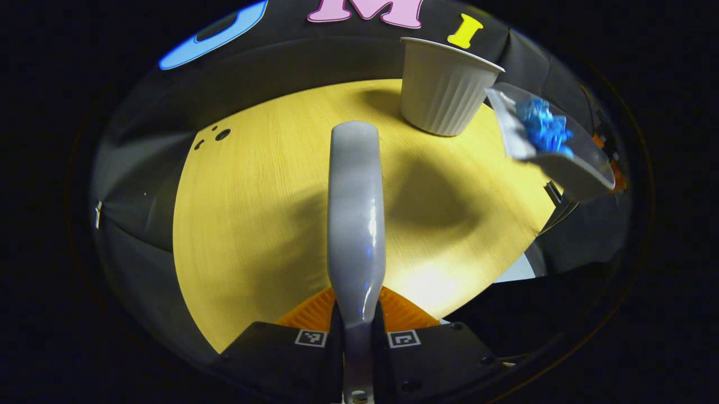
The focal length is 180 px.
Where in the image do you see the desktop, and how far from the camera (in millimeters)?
(253, 213), 251 millimeters

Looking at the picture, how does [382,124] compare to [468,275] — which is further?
[382,124]

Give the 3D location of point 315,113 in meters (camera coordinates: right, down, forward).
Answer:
(-0.107, -0.258, 0.381)

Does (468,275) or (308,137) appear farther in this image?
(308,137)

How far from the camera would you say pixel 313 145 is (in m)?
0.32

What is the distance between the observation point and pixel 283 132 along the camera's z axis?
0.35 m

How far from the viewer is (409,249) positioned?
0.23m

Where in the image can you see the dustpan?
(578, 174)

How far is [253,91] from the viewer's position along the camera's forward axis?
0.38 m

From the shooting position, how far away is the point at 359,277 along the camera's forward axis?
95 mm

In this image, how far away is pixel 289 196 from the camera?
0.27 meters

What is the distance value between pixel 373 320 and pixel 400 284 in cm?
13.4

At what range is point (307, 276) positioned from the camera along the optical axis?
0.691 feet

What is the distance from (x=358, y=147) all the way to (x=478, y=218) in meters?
0.26

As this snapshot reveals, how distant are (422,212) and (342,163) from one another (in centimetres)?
18.6

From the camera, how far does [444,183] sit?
28.9 cm

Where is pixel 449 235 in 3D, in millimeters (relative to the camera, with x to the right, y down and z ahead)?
(135, 53, 242)

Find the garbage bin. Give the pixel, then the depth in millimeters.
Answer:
[444,84], 217 millimeters

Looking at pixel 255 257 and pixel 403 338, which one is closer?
pixel 403 338

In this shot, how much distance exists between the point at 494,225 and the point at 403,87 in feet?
1.20
